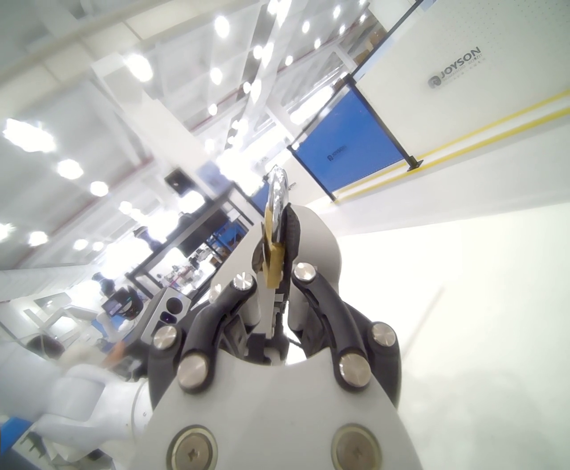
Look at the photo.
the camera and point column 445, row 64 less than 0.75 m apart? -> no
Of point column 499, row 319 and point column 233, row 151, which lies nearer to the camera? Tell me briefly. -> Point column 499, row 319 is closest.
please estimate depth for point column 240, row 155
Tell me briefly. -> It's roughly 5.5 m from the lens.
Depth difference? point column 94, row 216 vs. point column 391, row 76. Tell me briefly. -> Around 2.3 m, I think.
